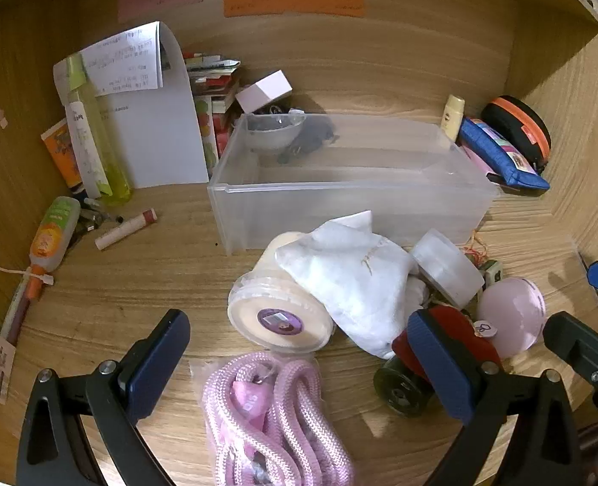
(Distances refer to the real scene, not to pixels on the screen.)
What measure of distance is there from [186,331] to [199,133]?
227mm

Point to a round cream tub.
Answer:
[277, 315]

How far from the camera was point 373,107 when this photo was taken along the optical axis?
15.02 inches

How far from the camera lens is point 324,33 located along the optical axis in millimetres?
284

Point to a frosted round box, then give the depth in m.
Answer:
(448, 273), 0.156 m

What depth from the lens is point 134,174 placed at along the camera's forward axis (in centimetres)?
28.7

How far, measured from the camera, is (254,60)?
0.991 ft

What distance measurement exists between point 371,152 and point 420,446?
0.318 meters

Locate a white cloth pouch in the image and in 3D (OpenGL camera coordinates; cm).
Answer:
(354, 273), at (2.8, -1.5, -12.8)

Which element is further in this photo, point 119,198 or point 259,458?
point 119,198

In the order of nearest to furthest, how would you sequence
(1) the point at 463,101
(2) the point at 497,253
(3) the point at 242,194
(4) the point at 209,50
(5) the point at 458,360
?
(5) the point at 458,360, (3) the point at 242,194, (2) the point at 497,253, (4) the point at 209,50, (1) the point at 463,101

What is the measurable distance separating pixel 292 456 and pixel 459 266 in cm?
15.7

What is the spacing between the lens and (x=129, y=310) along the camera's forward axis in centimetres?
18.9

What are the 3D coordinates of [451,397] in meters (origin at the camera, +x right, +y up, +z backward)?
(0.048, -0.049, -0.062)

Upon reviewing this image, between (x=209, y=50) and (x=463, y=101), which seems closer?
(x=209, y=50)

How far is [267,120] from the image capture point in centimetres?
27.2

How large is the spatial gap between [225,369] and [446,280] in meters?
0.152

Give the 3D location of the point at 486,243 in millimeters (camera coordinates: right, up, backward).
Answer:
(216, -2, -246)

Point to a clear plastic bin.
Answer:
[341, 200]

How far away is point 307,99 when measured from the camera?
14.15 inches

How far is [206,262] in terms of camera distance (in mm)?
229

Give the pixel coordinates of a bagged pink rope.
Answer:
(273, 426)
